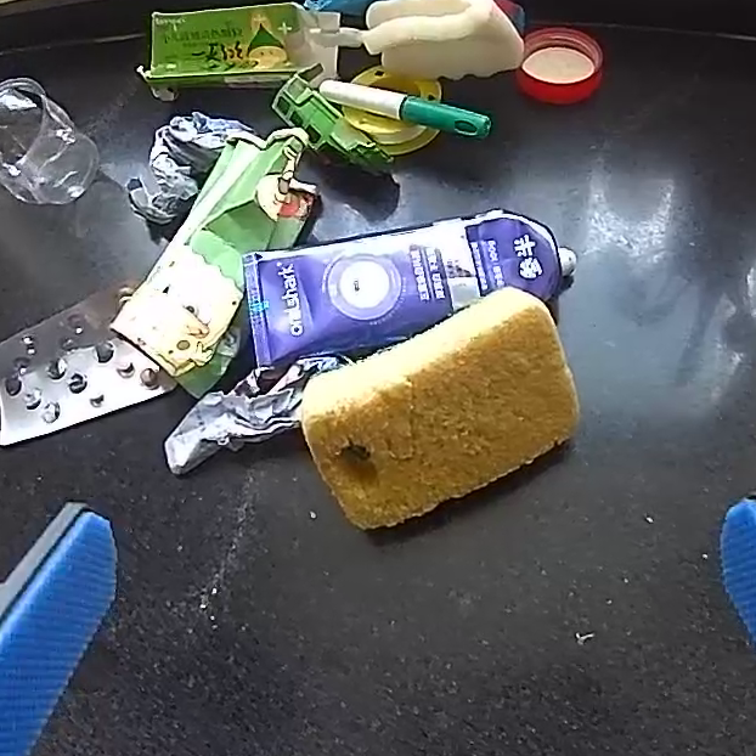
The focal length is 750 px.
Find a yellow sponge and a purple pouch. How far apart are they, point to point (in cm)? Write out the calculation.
Yellow sponge: at (441, 406), depth ≈ 27.8 cm
Purple pouch: at (405, 285), depth ≈ 32.7 cm
Offset in the image plane ≈ 4.9 cm
Depth offset = 32.7 - 27.8 = 4.9 cm
Distance = √(offset in the image plane² + depth offset²) = √(4.9² + 4.9²) = 6.9 cm
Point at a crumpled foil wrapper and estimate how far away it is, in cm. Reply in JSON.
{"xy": [235, 424], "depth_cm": 32.3}
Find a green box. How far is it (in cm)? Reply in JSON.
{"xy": [223, 48], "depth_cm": 44.3}
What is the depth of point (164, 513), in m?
0.320
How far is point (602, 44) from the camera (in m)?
0.438
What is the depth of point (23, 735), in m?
0.075
